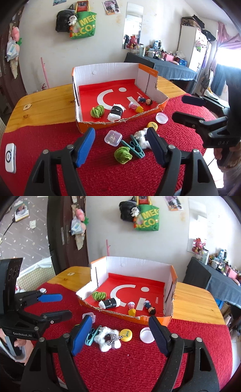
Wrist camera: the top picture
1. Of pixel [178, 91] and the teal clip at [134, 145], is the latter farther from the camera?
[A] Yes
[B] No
B
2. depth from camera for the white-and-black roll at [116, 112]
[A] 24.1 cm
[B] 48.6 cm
A
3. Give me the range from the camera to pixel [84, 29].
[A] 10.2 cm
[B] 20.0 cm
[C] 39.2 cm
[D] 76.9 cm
D
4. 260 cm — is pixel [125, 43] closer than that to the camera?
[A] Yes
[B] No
A
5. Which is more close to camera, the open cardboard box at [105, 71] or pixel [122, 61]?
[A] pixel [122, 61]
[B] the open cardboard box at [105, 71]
B
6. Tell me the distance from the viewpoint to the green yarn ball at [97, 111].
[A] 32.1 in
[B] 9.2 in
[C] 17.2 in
B
